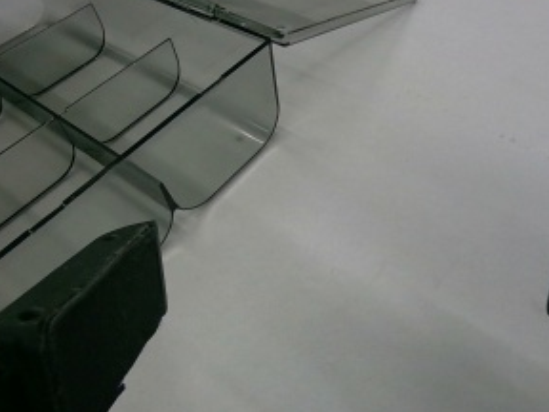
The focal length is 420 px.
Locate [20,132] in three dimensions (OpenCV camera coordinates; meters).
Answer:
(-0.117, -0.034, 0.204)

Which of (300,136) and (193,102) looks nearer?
(193,102)

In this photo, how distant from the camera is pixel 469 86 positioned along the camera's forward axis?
0.595ft

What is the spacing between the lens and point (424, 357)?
4.67 inches

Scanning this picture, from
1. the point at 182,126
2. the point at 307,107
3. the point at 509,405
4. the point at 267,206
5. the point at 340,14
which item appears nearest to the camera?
the point at 509,405

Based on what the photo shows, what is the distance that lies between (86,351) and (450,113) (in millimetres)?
163

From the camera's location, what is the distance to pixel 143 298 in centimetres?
8.3

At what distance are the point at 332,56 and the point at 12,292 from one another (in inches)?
6.55

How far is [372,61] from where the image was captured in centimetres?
20.1

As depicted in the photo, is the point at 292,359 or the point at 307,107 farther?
the point at 307,107

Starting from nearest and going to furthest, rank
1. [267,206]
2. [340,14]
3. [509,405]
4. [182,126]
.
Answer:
[509,405] → [182,126] → [267,206] → [340,14]

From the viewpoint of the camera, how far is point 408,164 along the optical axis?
0.161 metres

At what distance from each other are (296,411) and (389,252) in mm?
59

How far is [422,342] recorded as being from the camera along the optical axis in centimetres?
12.1

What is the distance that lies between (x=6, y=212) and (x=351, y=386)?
14.8 cm

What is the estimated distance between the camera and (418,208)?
0.149 m

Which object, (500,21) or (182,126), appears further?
(500,21)

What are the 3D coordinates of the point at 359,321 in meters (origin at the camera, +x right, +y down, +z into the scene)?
(0.027, 0.036, 0.128)

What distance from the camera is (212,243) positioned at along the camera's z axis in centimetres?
15.3

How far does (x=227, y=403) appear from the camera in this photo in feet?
0.396

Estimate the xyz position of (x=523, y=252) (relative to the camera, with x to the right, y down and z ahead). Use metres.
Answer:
(0.084, 0.016, 0.132)

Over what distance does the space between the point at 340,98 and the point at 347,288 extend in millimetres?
94
